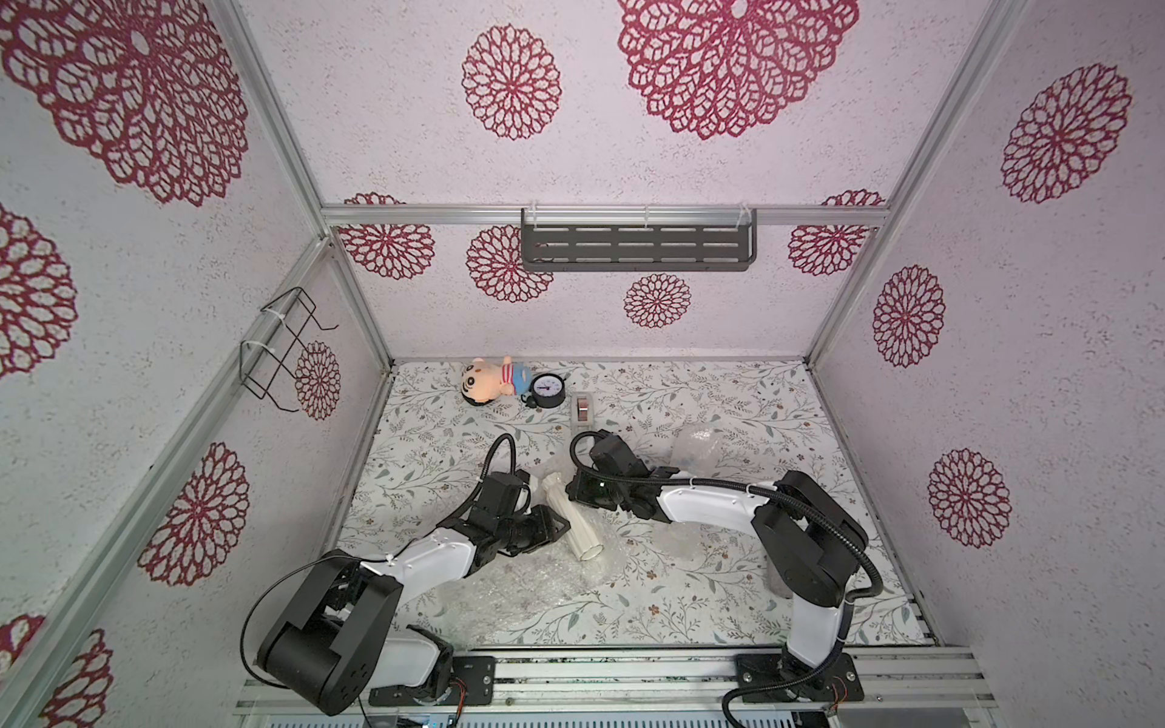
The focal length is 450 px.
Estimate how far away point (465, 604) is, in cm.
83.7
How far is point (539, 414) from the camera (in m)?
1.127
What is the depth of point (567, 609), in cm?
83.7
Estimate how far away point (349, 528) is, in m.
0.934
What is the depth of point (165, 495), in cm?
57.8
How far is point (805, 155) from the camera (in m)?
0.874
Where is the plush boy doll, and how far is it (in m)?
(482, 383), 1.083 m
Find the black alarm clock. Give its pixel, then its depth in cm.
(547, 390), 113.7 cm
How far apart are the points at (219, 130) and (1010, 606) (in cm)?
144.7
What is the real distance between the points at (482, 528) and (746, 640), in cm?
50.9
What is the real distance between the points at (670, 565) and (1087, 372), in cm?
68.0
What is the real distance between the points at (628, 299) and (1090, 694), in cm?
101.9
